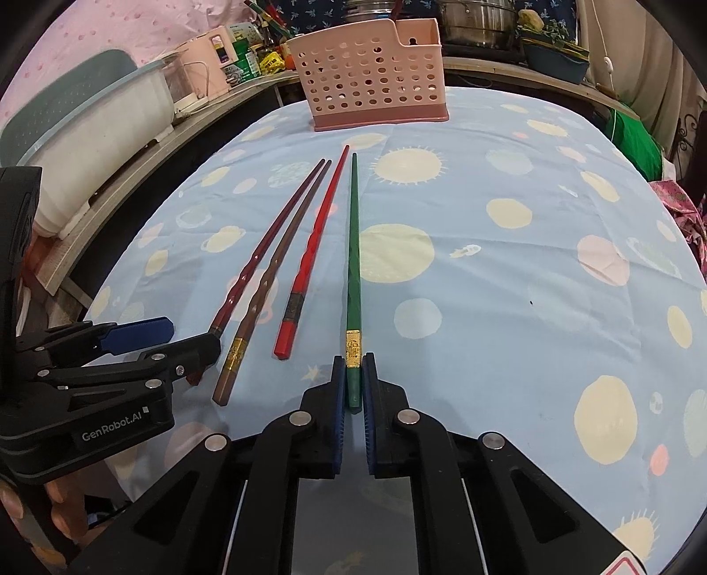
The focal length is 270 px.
What distance is the surface at <372, 93> from the camera at in meters? Just the number.
0.273

What distance is the surface at <385, 68> from the camera at in meters? Just the number.
0.237

What distance is the surface at <290, 236> from the camera at in meters? Just the number.
0.194

What distance is the surface at <394, 135> from the camera at in meters? Just the number.
0.270

What distance is the surface at <508, 155> from the camera at in meters? Just the number.
0.211

